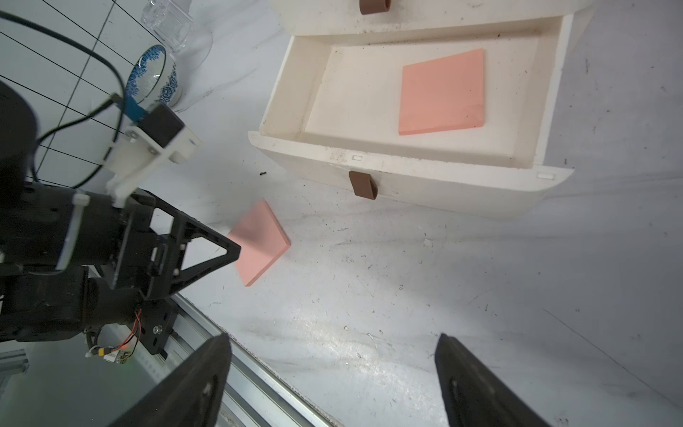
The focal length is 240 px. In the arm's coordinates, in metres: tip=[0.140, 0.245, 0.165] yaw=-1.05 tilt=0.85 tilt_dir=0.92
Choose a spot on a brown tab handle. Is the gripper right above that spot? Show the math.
Brown tab handle: at (364, 185)
Spot straight below the gripper: (397, 317)
Error right in the image: about -0.015 m
Error up in the image: about 0.110 m
Image right, in the arm's axes = (cos(yaw), sin(yaw)) = (cos(-1.05), sin(-1.05)) = (0.498, -0.867)
Image up, in the arm's axes = (-sin(yaw), cos(yaw)) = (0.867, 0.498)
Move = error right * image right + error up * image up = -0.015 * (0.498, -0.867) + 0.110 * (0.867, 0.498) = (0.088, 0.068) m
Target = tip + move = (0.140, 0.245) + (0.088, 0.068) = (0.228, 0.313) m
Length of the move = sqrt(0.088^2 + 0.068^2) = 0.111 m
Lined up (within 0.02 m)? 0.111 >= 0.02, so no
